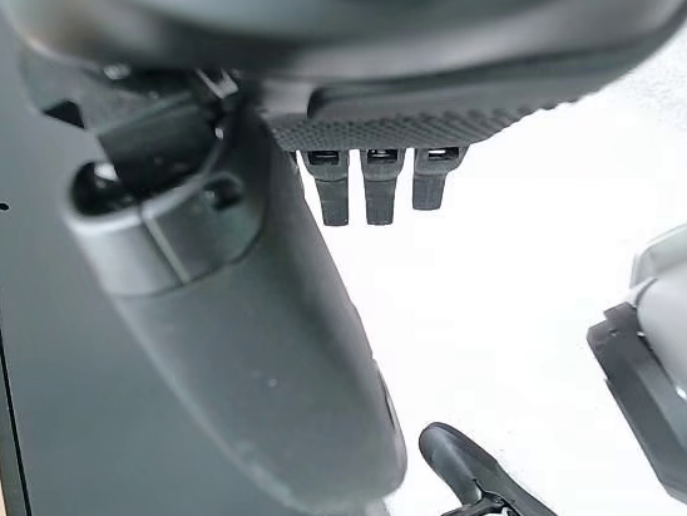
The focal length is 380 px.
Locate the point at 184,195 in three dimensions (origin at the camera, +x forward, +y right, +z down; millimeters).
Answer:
(49, -21, -8)

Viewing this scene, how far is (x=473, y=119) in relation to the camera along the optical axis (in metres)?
0.07

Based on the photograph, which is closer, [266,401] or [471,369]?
[266,401]

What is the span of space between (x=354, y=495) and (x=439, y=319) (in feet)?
1.59

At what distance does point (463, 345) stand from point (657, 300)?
0.32m

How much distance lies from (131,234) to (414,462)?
0.61m

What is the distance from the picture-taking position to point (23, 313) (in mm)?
395

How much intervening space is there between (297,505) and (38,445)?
395mm

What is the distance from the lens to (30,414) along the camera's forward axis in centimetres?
35.0

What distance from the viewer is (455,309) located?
1.763 ft

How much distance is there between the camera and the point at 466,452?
513mm

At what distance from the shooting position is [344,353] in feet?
0.24

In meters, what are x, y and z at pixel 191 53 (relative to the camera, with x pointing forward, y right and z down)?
(0.047, -0.019, -0.026)

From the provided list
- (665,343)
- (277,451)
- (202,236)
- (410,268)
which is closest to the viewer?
(202,236)

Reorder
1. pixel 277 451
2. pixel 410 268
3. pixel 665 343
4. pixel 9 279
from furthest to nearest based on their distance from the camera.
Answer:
1. pixel 410 268
2. pixel 9 279
3. pixel 665 343
4. pixel 277 451

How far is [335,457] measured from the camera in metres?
0.08

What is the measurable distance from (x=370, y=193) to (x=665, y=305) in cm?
19.5

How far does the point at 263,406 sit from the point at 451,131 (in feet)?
0.22

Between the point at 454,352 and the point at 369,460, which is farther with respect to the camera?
the point at 454,352

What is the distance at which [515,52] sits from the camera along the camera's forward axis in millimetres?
47

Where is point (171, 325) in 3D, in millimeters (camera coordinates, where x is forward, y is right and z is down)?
(54, -25, 10)

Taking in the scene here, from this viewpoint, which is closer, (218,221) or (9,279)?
(218,221)

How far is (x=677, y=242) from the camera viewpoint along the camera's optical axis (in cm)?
23.5
